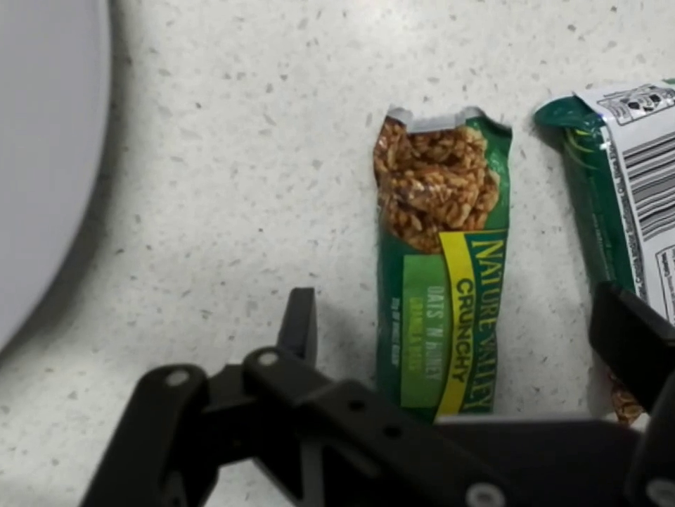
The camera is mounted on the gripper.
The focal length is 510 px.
the green granola bar located at <441, 190> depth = 15.3 cm
point <628, 286> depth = 17.5 cm
point <269, 144> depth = 16.5 cm
point <9, 276> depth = 15.1 cm
point <638, 399> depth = 13.4 cm
point <424, 270> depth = 15.7 cm
